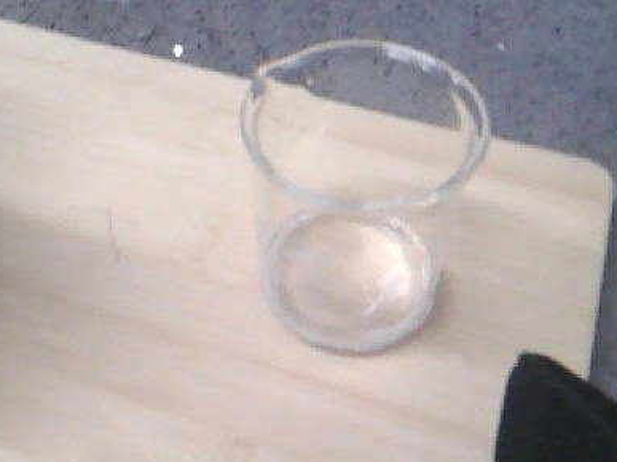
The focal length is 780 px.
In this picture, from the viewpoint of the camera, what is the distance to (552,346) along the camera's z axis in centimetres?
19.2

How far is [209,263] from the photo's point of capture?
0.20 m

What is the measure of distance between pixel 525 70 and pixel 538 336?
0.12 meters

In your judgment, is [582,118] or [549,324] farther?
[582,118]

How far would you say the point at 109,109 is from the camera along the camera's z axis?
23.8cm

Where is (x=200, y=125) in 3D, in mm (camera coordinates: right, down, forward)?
(-33, -32, 235)

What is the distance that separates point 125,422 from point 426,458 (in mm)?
67

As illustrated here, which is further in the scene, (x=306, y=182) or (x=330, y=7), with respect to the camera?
(x=330, y=7)

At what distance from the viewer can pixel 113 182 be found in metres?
0.22

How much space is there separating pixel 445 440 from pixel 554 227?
7.0 centimetres

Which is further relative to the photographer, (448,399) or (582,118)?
(582,118)

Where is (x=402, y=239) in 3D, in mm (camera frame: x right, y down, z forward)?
(25, 2, 209)

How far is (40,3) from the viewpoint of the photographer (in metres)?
0.30

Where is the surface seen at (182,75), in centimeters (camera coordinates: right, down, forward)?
(-4.1, -5.0, 24.9)

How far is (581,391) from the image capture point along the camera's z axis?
0.345 feet

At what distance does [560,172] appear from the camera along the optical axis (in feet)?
0.74

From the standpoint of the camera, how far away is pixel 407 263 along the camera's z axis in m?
0.20

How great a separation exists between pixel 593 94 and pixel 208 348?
0.549 ft

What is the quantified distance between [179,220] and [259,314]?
0.04 meters

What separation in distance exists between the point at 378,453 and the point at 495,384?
32 mm

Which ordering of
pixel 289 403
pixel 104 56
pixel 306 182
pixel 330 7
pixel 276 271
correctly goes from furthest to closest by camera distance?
pixel 330 7 > pixel 104 56 > pixel 306 182 > pixel 276 271 > pixel 289 403

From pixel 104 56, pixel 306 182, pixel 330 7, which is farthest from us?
pixel 330 7

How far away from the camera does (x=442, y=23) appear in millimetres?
298
